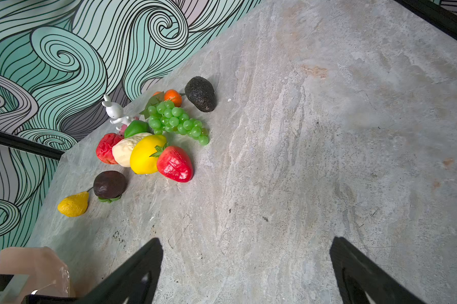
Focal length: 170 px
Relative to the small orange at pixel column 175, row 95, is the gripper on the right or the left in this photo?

right

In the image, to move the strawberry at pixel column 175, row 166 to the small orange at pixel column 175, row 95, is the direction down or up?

up

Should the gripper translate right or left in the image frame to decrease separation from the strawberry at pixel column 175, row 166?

left

